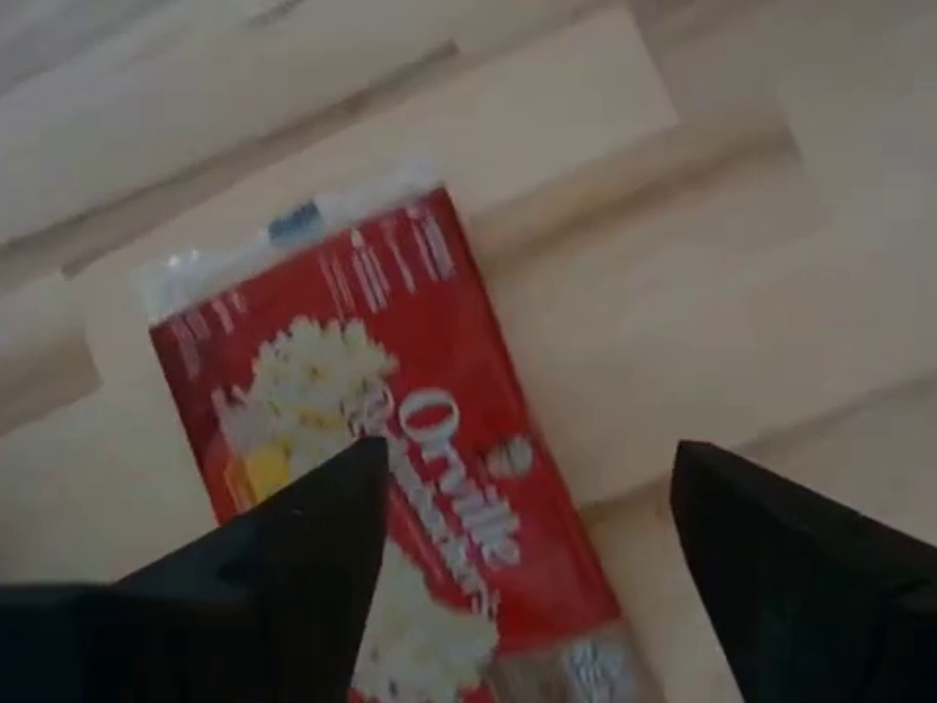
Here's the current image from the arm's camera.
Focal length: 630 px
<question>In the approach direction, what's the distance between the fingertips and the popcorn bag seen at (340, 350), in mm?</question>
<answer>77</answer>
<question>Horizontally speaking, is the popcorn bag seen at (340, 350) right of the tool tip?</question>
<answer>No</answer>
